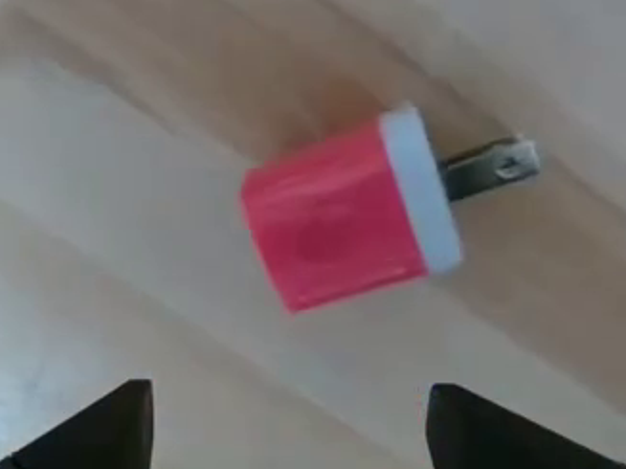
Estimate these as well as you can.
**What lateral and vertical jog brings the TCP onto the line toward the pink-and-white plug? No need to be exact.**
1 cm to the right, 3 cm up

